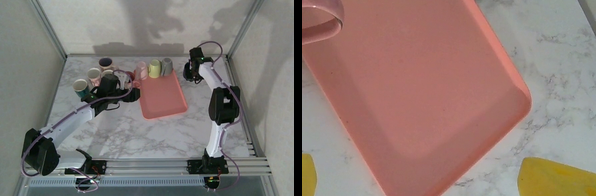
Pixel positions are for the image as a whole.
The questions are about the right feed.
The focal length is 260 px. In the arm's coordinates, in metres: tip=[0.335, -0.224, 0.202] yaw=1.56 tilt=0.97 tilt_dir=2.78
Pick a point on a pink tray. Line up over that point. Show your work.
Pink tray: at (422, 96)
Spot straight below the gripper: (331, 179)
Gap right in the picture ≈ 0.098 m
Gap up in the picture ≈ 0.101 m
Picture right, in the arm's axes = (cos(yaw), sin(yaw)) = (cos(1.56), sin(1.56)) = (0.011, 1.000)
Picture up, in the arm's axes = (-sin(yaw), cos(yaw)) = (-1.000, 0.011)
Move = gap right × picture right + gap up × picture up = 0.098 × (0.011, 1.000) + 0.101 × (-1.000, 0.011) = (-0.100, 0.099) m
Target = tip + move = (0.335, -0.224) + (-0.100, 0.099) = (0.235, -0.125) m
Distance to move = √((-0.100)² + 0.099²) = 0.141 m
Lined up already (within 0.02 m)? 0.141 ≥ 0.02, so no
